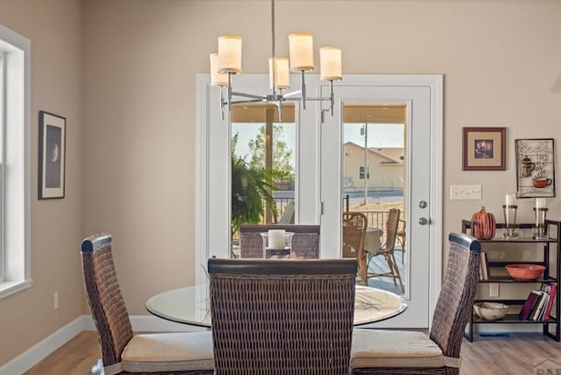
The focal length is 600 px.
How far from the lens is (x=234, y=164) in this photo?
4.78 meters

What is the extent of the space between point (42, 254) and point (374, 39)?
9.56 feet

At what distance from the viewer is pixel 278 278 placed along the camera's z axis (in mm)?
2002

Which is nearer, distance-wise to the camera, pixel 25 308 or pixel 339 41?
pixel 25 308

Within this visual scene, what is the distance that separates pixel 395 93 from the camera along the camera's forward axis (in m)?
4.76

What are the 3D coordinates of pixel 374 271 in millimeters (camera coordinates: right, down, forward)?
(752, 672, 4843)

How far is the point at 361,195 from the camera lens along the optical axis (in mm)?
4831

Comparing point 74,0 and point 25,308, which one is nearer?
point 25,308

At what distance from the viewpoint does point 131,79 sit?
4.73 m

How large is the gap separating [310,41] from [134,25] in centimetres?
245

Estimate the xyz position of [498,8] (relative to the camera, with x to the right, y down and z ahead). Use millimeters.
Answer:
(1716, -1409, 4744)

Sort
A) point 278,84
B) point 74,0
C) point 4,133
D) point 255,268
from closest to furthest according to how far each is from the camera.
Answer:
1. point 255,268
2. point 278,84
3. point 4,133
4. point 74,0

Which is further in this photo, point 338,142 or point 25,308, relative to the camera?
point 338,142

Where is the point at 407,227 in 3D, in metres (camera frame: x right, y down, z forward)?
(1.01, 0.32, 4.80)

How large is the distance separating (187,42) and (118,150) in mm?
1009

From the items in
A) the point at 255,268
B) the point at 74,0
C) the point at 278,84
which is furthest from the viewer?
the point at 74,0

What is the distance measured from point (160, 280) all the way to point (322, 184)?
1490mm

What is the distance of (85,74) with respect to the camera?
4724 millimetres

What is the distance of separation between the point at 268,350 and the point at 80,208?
3078 mm

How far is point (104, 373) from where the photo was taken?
98.2 inches

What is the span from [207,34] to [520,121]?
8.40 feet

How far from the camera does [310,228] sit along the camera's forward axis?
12.0 ft

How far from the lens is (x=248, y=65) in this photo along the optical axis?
472 centimetres
